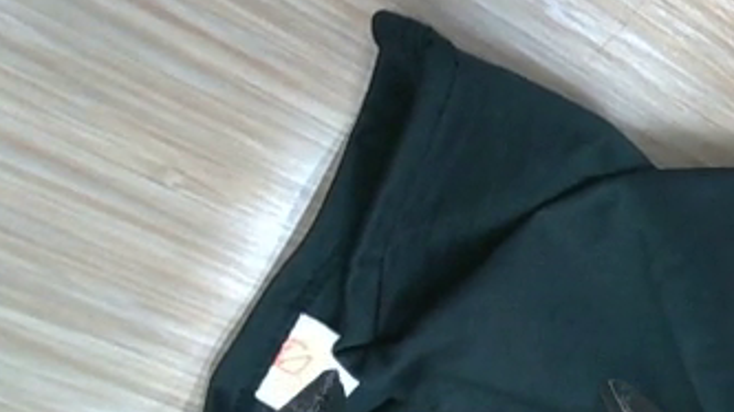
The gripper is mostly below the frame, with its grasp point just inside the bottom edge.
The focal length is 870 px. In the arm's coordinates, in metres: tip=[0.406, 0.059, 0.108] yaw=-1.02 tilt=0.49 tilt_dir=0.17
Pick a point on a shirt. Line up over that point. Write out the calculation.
Shirt: at (536, 371)
Spot straight below the gripper: (410, 219)
Gap right in the picture ≈ 0.036 m
Gap up in the picture ≈ -0.050 m
Picture right, in the arm's axes = (cos(yaw), sin(yaw)) = (cos(-1.02), sin(-1.02)) = (0.523, -0.852)
Picture up, in the arm's axes = (-sin(yaw), cos(yaw)) = (0.852, 0.523)
Move = gap right · picture right + gap up · picture up = 0.036 · (0.523, -0.852) + (-0.050) · (0.852, 0.523) = (-0.024, -0.057) m
New position = tip + move = (0.406, 0.059) + (-0.024, -0.057) = (0.382, 0.002) m
Length of the move = √((-0.024)² + (-0.057)²) = 0.062 m
Lined up already (within 0.02 m)? 0.062 ≥ 0.02, so no
